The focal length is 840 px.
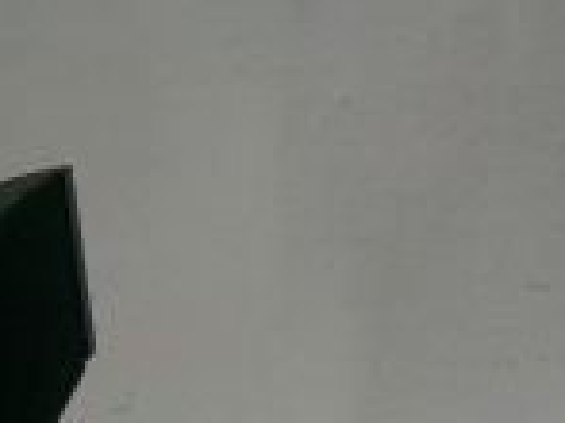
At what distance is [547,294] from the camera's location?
23.3cm

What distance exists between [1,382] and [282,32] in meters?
0.14

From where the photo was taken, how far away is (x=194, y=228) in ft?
0.75

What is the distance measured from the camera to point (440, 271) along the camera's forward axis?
23.2cm

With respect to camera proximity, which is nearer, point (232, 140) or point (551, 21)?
point (551, 21)

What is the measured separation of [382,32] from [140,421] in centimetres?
14.0

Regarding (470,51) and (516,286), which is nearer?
(470,51)

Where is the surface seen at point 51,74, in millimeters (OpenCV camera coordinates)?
(-56, -34, 212)

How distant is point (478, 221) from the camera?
0.733 feet

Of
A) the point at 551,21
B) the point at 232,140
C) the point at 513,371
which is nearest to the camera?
the point at 551,21

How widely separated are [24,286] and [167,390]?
173 millimetres

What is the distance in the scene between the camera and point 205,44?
20.5 cm

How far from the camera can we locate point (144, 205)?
8.95 inches

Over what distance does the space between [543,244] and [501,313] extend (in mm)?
25

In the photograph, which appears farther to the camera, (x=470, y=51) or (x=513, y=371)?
(x=513, y=371)

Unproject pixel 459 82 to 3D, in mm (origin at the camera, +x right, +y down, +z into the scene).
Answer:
(45, -32, 205)

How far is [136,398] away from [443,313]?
0.09 m

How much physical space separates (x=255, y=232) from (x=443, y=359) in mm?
69

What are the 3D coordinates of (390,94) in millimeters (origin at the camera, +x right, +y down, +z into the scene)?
(27, -30, 208)

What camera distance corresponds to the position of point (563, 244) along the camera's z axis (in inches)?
8.87

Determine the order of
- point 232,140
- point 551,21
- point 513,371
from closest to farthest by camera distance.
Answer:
point 551,21
point 232,140
point 513,371

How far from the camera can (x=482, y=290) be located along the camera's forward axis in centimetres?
23.4

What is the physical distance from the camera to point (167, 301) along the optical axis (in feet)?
0.79
